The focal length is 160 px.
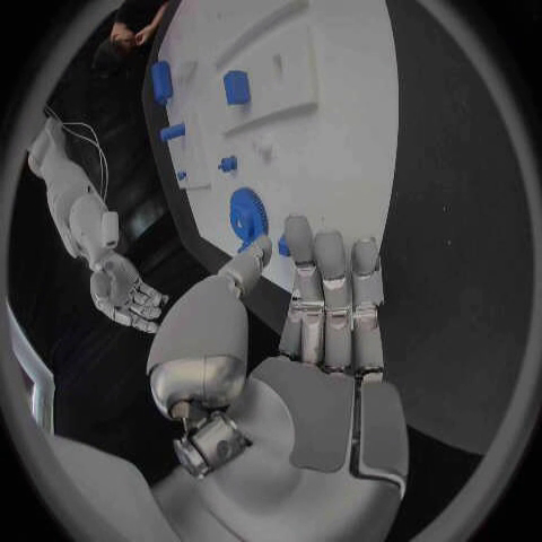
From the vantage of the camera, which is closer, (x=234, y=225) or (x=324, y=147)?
(x=324, y=147)

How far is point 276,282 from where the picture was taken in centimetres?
21.5

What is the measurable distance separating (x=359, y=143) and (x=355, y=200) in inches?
1.27

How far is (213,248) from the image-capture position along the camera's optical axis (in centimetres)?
35.8

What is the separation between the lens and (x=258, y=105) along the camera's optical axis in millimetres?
98

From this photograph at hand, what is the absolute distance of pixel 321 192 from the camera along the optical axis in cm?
11.2

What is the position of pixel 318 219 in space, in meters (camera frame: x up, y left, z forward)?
(0.035, -0.038, 0.125)

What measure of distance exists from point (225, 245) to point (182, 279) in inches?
31.10

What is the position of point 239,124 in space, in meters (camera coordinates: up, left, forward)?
(0.112, 0.033, 0.120)

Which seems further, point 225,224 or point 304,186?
point 225,224

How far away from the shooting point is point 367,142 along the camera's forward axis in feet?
0.240

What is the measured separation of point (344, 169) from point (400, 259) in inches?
2.66

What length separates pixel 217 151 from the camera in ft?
0.557

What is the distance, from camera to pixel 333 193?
0.346 ft

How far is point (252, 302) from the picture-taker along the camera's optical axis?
344mm

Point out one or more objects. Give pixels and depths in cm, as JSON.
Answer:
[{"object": "gear", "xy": [251, 211], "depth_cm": 16.2}]

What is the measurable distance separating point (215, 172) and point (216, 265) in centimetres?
25.1

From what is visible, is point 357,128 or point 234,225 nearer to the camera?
point 357,128
